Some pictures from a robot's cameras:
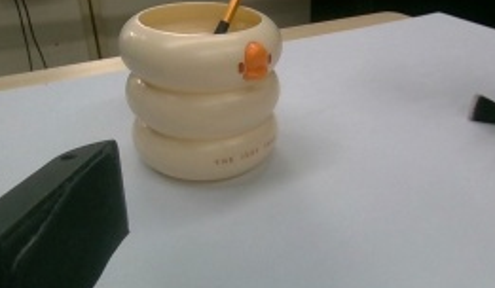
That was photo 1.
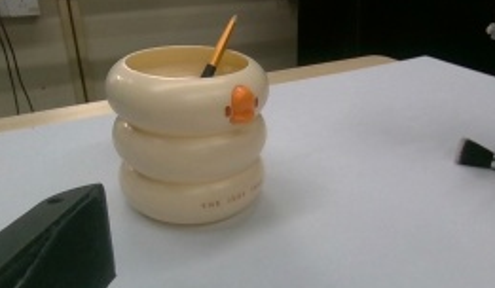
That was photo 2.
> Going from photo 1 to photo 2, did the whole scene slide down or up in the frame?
Down
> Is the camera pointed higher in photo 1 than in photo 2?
No
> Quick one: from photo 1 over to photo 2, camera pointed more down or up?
Up
